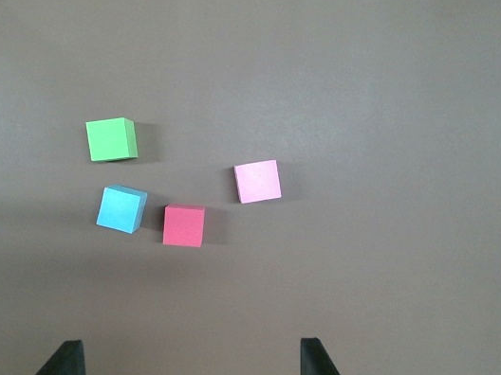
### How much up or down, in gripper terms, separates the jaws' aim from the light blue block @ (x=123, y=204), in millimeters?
23 up

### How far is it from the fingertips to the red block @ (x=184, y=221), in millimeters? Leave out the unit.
416

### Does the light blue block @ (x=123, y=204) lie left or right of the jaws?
left

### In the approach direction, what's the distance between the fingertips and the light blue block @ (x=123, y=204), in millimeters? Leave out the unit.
416

